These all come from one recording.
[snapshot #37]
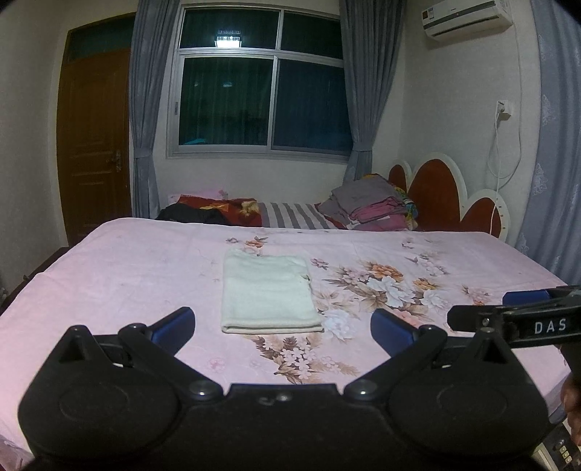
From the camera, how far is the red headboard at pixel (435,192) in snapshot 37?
1.702m
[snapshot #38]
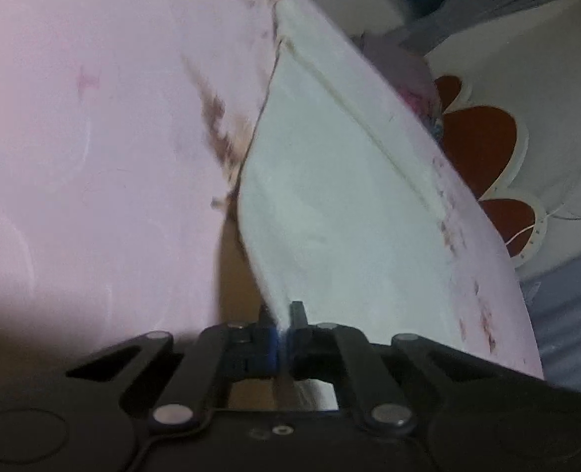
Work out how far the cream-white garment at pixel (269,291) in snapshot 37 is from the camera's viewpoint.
0.526m
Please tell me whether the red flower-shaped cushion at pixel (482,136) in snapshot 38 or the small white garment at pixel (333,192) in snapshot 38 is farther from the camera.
The red flower-shaped cushion
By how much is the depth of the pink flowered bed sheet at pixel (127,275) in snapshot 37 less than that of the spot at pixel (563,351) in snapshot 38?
0.426m
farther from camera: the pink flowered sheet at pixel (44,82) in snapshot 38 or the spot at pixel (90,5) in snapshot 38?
The spot at pixel (90,5) in snapshot 38
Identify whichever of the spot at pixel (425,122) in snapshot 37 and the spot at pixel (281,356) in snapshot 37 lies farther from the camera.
The spot at pixel (425,122) in snapshot 37
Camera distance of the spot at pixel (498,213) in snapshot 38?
1.418m
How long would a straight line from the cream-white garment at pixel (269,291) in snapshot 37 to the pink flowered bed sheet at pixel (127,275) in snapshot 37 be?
0.336m
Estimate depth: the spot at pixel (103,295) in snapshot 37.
0.462m
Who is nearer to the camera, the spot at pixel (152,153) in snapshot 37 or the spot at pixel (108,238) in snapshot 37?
The spot at pixel (108,238) in snapshot 37
